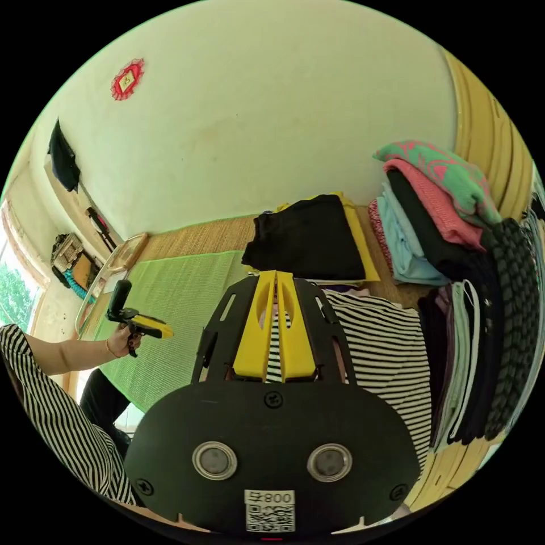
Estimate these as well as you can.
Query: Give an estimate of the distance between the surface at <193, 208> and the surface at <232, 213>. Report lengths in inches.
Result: ~10.9 in.
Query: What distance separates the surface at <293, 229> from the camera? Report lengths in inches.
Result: ~20.5 in.
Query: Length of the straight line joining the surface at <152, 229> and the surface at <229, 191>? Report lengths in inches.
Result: ~33.4 in.
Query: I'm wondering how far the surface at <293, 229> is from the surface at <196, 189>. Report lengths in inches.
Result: ~27.4 in.
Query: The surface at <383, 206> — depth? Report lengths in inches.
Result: ~20.3 in.
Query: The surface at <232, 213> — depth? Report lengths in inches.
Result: ~36.2 in.
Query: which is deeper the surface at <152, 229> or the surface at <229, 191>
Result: The surface at <152, 229>.
